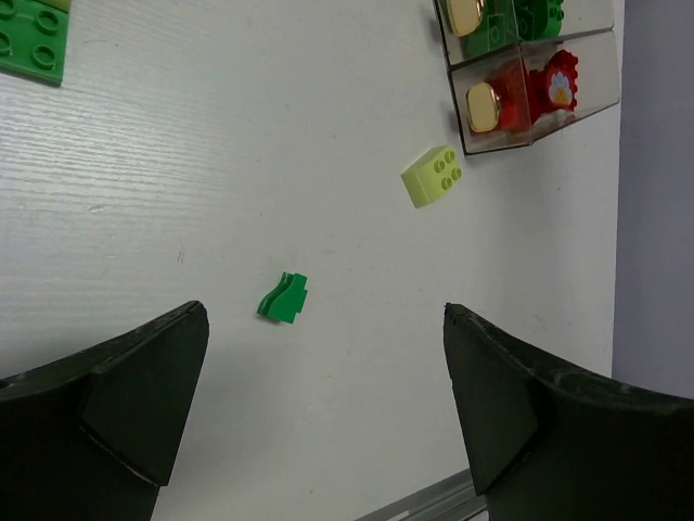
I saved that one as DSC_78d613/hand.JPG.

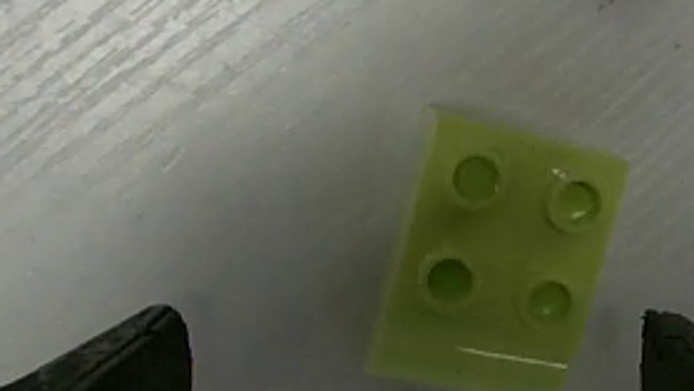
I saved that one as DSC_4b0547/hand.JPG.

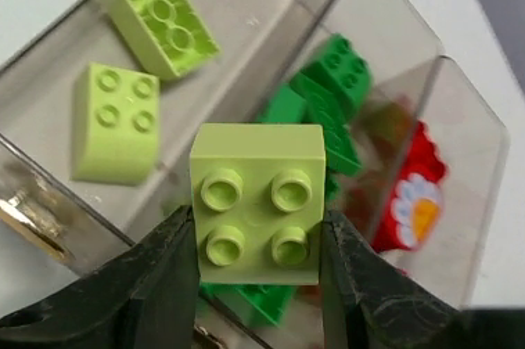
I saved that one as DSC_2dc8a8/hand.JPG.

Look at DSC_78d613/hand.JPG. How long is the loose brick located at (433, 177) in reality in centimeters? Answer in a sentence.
I make the loose brick located at (433, 177) about 5.1 centimetres.
